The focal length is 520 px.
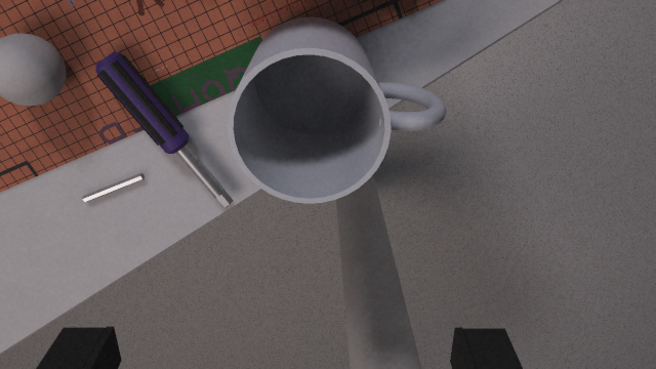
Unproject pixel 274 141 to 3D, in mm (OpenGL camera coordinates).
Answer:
(-33, 26, -320)

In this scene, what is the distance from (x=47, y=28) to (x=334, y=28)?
0.596 feet

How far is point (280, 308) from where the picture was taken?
1.39 metres

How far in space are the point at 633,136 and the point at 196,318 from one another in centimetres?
117.2

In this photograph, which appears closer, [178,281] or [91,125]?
[91,125]

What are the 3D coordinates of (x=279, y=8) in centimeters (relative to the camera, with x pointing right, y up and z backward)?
(-3.0, 11.0, -32.5)

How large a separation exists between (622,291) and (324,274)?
2.621 ft

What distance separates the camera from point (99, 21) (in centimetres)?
32.6

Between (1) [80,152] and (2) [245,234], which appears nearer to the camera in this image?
(1) [80,152]

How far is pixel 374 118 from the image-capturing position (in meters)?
0.29

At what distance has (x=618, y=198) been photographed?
4.159 feet

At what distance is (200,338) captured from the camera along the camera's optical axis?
1.42 metres

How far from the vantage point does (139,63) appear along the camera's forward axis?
1.108ft

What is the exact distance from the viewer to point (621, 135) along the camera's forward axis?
1198 mm

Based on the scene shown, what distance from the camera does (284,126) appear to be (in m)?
0.35

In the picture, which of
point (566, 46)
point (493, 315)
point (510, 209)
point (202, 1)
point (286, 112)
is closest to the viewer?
point (202, 1)

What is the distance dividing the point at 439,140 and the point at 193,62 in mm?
920
